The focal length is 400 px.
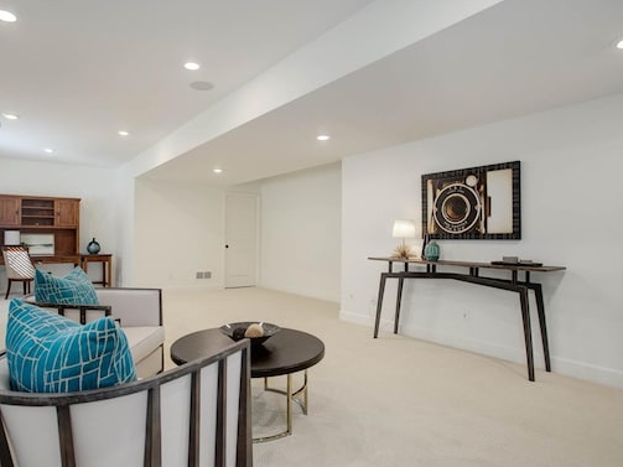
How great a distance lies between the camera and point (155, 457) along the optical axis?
105cm

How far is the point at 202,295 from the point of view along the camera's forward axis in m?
7.03

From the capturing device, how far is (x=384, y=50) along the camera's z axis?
2.41 metres

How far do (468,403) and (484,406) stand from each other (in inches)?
3.7

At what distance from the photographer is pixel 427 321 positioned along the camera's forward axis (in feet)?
14.3

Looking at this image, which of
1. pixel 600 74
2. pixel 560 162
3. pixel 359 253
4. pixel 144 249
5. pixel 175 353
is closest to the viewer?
pixel 175 353

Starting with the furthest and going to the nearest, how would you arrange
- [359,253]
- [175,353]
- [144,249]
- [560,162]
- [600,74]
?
[144,249] > [359,253] > [560,162] > [600,74] > [175,353]

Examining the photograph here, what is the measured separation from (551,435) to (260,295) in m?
5.36

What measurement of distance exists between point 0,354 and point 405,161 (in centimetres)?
412

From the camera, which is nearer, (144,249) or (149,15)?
(149,15)

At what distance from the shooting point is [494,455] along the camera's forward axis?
6.82 feet

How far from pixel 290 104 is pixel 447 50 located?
4.21ft

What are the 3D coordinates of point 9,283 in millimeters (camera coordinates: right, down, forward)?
(-4804, 787, 6116)

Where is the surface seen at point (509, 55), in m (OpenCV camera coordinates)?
(1.13, -1.02, 2.40)

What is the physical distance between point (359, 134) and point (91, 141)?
13.5 ft

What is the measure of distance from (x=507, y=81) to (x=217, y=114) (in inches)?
107

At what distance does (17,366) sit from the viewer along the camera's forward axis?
1.06 meters

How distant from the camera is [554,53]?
2412 mm

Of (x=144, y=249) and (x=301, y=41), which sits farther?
(x=144, y=249)

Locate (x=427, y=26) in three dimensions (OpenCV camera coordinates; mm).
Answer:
(609, -1093, 2184)

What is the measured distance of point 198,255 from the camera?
7.91 meters

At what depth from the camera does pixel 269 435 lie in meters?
2.17

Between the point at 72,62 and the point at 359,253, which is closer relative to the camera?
the point at 72,62
